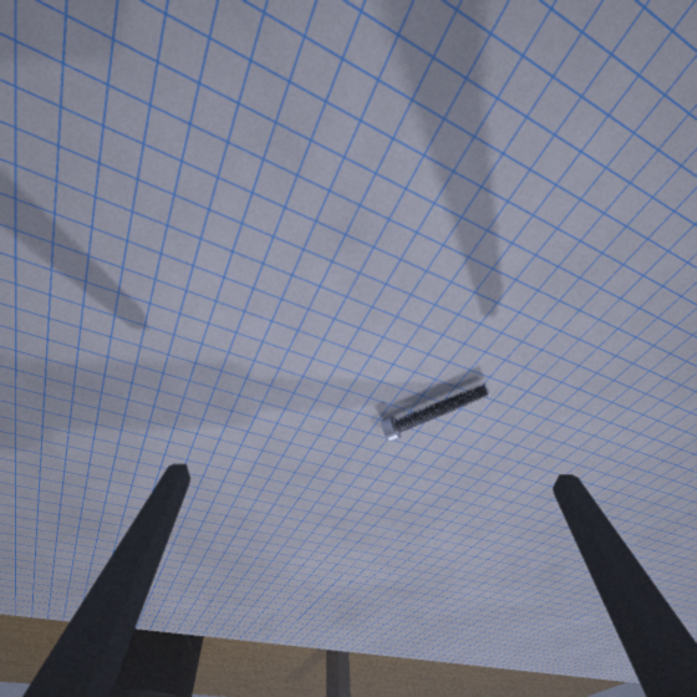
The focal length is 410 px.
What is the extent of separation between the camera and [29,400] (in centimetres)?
14.8

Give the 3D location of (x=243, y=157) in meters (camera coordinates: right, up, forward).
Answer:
(-0.026, 0.048, 0.101)

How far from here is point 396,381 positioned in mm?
150

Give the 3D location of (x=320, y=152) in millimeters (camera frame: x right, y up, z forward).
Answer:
(-7, 49, 102)

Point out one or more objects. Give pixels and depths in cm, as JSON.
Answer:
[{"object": "bolt", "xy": [431, 412], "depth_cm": 15.2}]

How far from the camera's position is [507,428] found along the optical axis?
0.556ft

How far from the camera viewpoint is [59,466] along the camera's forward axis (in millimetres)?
171

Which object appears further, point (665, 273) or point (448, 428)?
point (448, 428)

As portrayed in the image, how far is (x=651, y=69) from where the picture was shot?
0.09 meters

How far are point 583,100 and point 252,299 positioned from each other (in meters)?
0.10

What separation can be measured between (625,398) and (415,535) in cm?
12.4

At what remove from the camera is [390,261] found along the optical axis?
121mm

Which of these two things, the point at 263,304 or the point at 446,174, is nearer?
the point at 446,174

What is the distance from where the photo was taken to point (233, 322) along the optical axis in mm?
131

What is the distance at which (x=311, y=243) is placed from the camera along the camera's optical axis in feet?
0.38

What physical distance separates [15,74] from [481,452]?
7.49 inches

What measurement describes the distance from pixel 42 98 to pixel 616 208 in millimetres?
147

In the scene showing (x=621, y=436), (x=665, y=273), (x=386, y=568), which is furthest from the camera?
(x=386, y=568)
